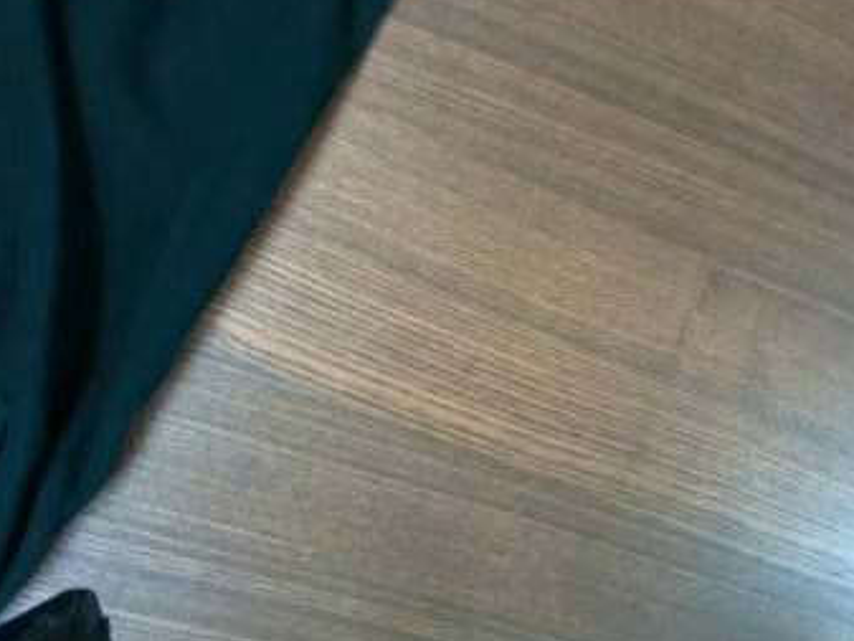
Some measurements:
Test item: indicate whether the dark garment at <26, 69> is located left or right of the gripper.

I'm going with left.

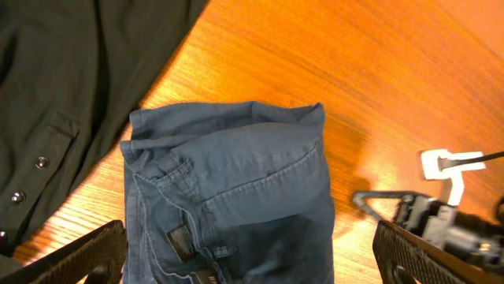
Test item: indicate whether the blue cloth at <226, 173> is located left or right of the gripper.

I'm going with left.

